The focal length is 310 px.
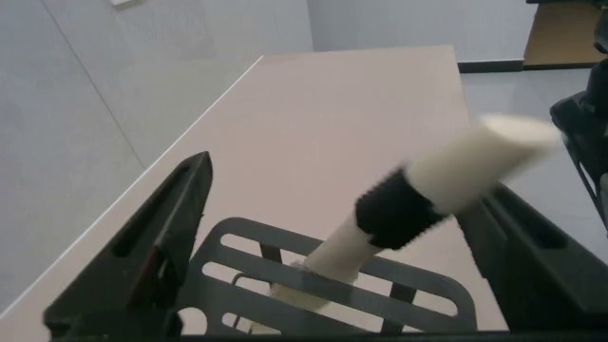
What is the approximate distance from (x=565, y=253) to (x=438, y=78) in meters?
0.768

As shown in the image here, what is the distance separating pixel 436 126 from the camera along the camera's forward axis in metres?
0.594

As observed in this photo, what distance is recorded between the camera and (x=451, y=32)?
223.3 centimetres

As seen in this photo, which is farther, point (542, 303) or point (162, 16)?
point (162, 16)

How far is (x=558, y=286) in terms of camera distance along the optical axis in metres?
0.067

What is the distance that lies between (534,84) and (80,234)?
2930mm

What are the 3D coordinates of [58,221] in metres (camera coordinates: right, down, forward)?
(-0.356, 0.069, 0.445)

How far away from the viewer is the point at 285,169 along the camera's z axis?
563 millimetres

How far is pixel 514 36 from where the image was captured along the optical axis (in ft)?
7.411

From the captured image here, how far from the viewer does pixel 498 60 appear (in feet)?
7.822

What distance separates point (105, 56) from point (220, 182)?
277 mm

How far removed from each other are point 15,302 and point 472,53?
109.94 inches

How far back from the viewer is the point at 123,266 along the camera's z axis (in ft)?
0.238

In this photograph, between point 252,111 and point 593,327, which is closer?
point 593,327

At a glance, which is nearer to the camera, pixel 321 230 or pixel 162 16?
pixel 321 230

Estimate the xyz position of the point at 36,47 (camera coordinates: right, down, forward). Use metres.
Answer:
(-0.355, -0.168, 0.406)

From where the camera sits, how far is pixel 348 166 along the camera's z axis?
541 mm
